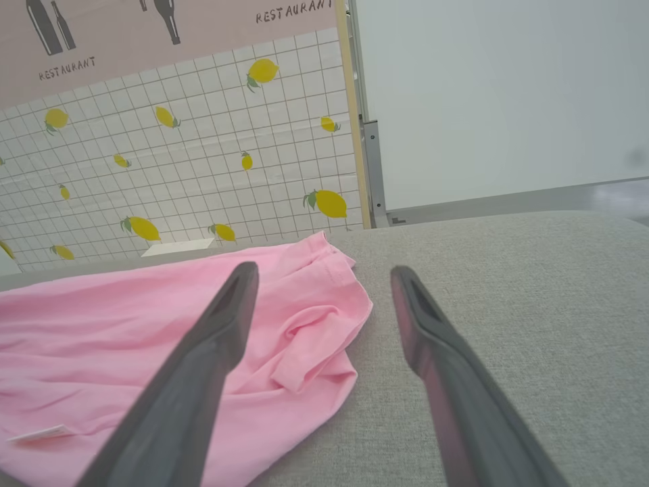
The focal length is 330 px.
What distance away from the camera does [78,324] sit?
0.932ft

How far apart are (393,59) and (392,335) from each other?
0.82 metres

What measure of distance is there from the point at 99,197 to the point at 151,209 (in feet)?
0.54

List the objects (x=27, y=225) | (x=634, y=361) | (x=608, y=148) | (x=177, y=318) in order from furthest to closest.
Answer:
(x=27, y=225)
(x=608, y=148)
(x=177, y=318)
(x=634, y=361)

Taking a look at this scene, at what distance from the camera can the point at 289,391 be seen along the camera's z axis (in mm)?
206

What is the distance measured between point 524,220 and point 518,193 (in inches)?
29.12

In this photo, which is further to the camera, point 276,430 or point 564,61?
point 564,61

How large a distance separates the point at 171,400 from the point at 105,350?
10.18 inches

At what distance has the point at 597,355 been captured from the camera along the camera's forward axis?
214 millimetres

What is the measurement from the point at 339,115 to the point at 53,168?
0.85m

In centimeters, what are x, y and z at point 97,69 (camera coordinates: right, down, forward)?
(-56.1, -43.2, 79.3)

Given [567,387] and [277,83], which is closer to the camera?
[567,387]

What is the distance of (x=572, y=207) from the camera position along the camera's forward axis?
1.04 metres

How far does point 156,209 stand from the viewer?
98.1 cm

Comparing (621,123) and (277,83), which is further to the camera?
(621,123)

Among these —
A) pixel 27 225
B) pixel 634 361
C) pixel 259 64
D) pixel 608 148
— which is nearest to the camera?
pixel 634 361

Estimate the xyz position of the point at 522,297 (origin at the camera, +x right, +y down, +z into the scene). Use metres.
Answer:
(0.157, 0.043, 0.270)

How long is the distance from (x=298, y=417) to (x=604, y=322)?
221mm

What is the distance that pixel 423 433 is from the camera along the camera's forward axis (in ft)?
0.62

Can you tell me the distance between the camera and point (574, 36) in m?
0.81

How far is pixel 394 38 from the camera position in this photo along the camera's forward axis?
2.750 ft

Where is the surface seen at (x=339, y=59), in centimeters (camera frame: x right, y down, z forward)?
(3.5, -41.5, 75.2)

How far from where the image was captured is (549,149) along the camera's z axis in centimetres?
95.3
